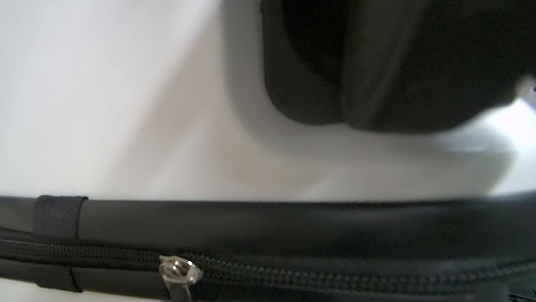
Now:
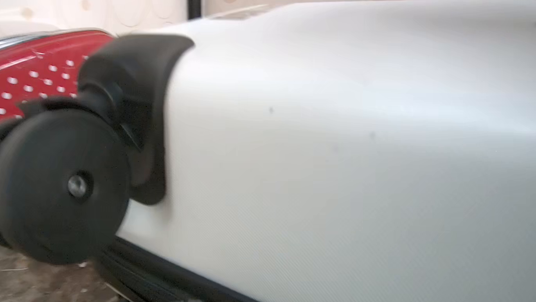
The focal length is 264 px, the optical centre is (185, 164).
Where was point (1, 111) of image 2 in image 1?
out of view
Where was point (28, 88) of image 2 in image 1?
out of view
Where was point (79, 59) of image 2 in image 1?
out of view
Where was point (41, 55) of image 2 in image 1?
out of view
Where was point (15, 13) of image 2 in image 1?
out of view
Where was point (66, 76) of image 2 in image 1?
out of view
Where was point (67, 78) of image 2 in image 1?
out of view
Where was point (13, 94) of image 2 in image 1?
out of view
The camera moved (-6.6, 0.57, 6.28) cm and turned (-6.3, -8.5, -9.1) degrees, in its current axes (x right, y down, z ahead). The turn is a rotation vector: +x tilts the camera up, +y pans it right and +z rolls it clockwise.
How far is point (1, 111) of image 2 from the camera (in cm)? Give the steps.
In image 1: out of view, so can't triangulate
Depth by eye ≈ 28.9 cm
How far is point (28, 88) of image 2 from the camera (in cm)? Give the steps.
In image 1: out of view, so can't triangulate
Depth by eye ≈ 30.5 cm
